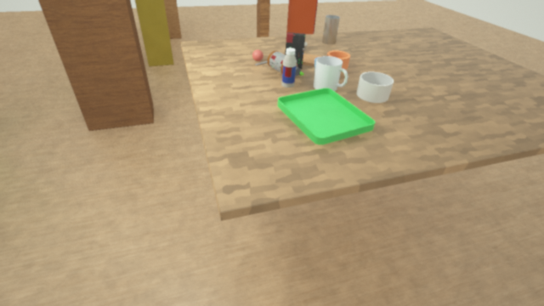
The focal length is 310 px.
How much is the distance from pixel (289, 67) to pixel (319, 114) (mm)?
222 mm.
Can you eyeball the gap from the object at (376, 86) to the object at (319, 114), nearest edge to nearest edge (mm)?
87 mm.
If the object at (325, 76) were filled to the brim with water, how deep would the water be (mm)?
94 mm.
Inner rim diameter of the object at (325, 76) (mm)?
88 mm.
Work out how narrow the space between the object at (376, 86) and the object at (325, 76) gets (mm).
42 mm.
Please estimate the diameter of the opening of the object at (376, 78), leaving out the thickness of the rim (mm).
105 mm.
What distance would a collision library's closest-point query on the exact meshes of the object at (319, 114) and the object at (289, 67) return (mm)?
90 mm.
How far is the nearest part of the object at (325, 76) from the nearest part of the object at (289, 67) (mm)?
70 mm.
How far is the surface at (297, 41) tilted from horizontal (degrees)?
90 deg.
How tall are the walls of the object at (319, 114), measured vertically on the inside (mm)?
21 mm.
